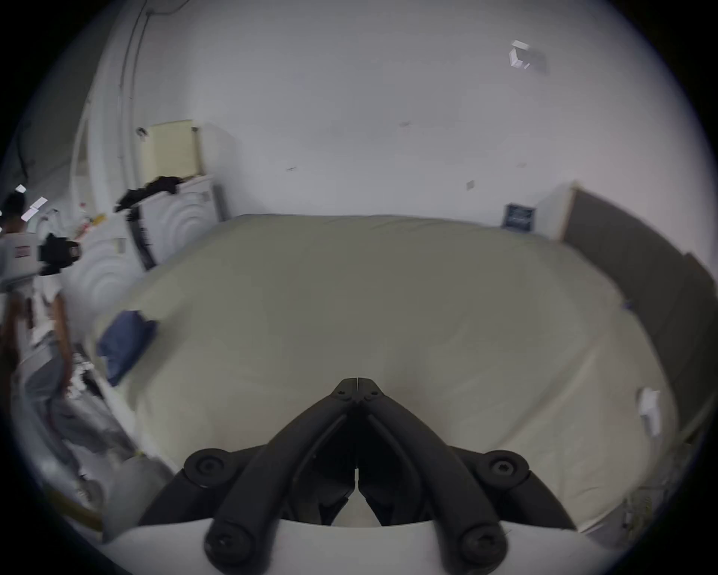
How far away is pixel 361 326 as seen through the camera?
40.5 centimetres

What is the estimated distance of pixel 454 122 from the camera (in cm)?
74.0

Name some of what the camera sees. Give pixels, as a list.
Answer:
- shirt [124, 345]

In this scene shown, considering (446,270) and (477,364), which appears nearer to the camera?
(477,364)

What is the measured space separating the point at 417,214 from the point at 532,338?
86.9 cm

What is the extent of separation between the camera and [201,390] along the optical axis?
27.8 centimetres

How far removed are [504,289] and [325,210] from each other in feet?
3.317

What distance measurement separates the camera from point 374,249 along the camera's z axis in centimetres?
68.5

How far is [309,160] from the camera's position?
40.45 inches

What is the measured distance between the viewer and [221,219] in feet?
4.456

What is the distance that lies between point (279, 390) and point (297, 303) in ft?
0.705

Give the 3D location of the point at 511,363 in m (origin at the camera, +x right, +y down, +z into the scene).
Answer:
(0.275, 0.136, 0.305)

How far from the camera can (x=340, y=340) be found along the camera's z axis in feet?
1.243

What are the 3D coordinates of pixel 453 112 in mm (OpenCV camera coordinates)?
(442, -826, 708)

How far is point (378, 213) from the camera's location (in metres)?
1.105

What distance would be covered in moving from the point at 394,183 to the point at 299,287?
2.573ft

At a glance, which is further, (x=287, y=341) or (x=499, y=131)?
(x=499, y=131)

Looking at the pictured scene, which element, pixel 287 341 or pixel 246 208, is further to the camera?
pixel 246 208
